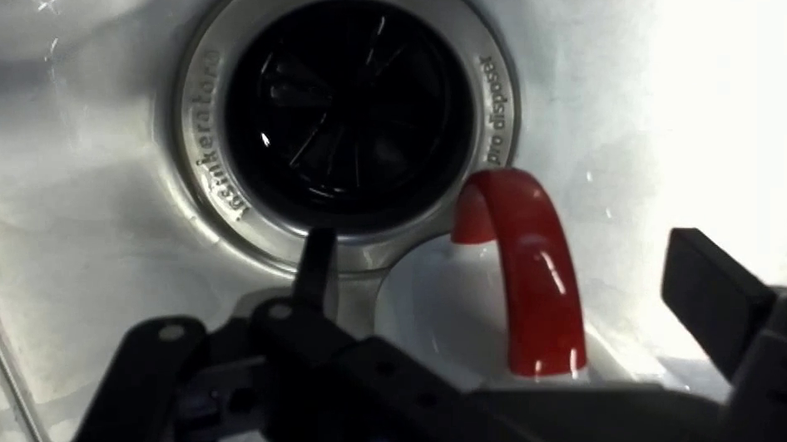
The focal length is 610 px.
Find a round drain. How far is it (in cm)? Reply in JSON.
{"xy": [348, 102], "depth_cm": 22.6}
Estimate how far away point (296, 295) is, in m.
0.12
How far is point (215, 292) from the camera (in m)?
0.23
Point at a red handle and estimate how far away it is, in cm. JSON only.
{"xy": [504, 212], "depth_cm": 15.1}
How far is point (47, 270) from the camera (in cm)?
22.0
